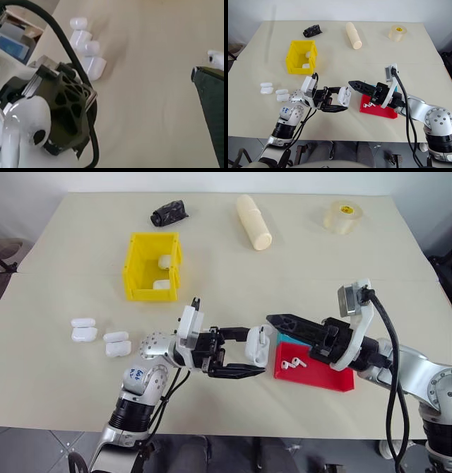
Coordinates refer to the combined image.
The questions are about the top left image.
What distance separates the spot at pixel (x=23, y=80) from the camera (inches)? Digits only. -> 7.8
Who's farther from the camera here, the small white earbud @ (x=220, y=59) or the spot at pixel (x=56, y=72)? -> small white earbud @ (x=220, y=59)
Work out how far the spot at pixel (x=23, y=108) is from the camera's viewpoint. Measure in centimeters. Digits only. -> 15.4
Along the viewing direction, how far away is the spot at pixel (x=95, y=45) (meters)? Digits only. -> 0.456
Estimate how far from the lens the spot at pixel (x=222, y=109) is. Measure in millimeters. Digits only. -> 91
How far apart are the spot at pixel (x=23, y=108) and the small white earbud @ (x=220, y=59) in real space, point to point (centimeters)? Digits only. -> 17.5
